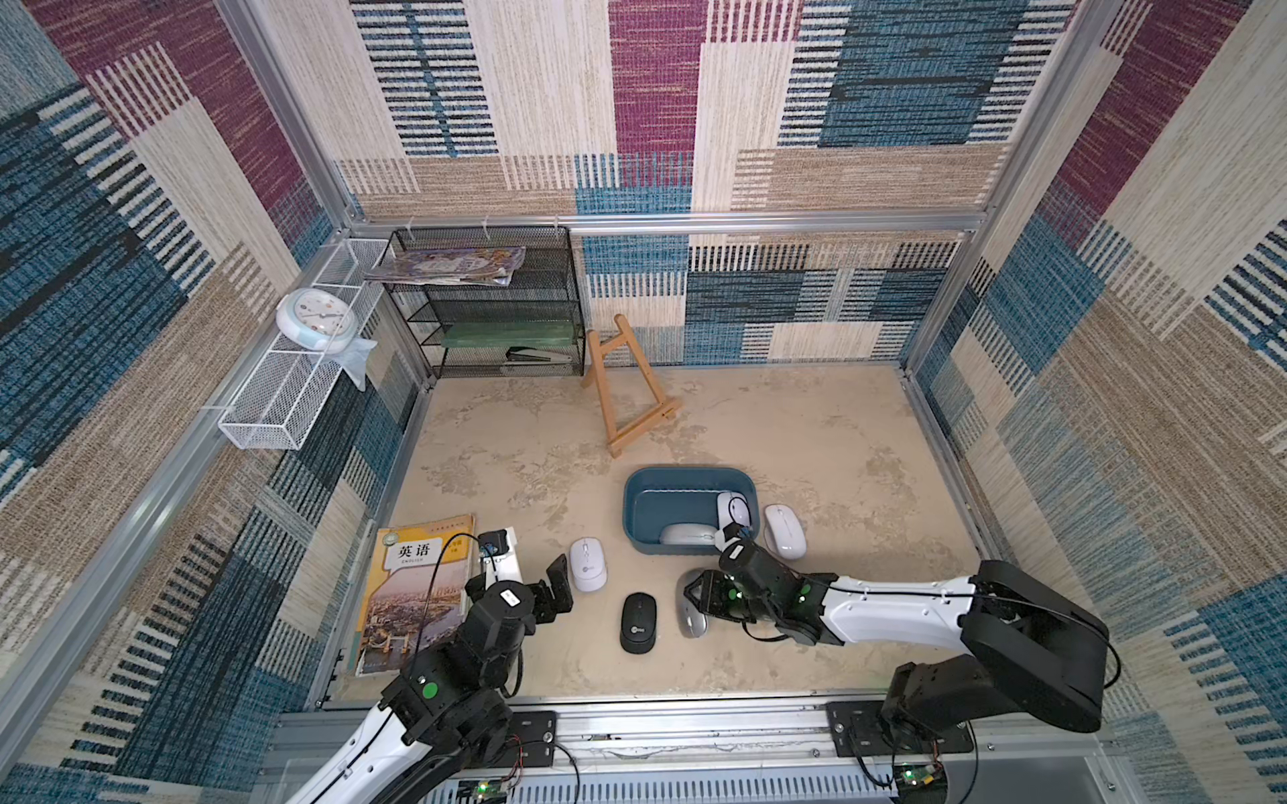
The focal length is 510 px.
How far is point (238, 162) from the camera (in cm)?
70.8
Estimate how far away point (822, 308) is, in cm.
114.9
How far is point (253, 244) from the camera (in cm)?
73.3
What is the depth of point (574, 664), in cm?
81.9
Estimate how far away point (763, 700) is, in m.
0.812
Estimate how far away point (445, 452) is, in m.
1.100
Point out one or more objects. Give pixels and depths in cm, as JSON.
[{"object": "black mouse", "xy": [639, 609], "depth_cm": 85.2}, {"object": "white mouse", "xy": [586, 553], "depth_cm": 90.9}, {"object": "black wire shelf rack", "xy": [531, 326], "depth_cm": 112.3}, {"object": "black stapler", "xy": [519, 354], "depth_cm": 110.9}, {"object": "white wire basket", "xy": [275, 409], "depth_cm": 71.0}, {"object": "magazine on rack", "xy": [432, 265], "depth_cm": 88.9}]
